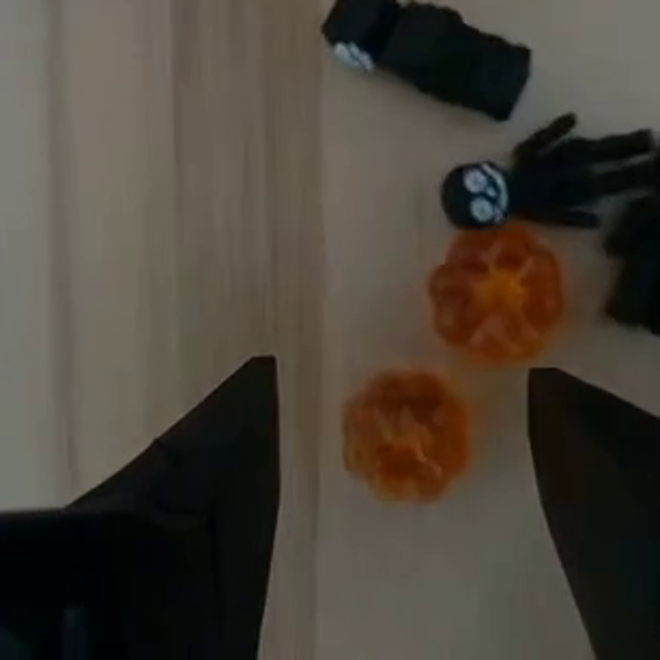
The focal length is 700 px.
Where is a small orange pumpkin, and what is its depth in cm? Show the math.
Location: (497, 276)
Opposite edges: (486, 230), (507, 364)
Apparent span = sqrt((507 - 486)**2 + (364 - 230)**2) = 136 px
Actual span ~ 2.3 cm
Depth = focal length * actual span / apparent span = 700 * 2.3 / 136 = 11.8 cm
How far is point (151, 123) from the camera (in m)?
0.124
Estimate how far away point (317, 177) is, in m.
0.122
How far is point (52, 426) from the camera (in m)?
0.132
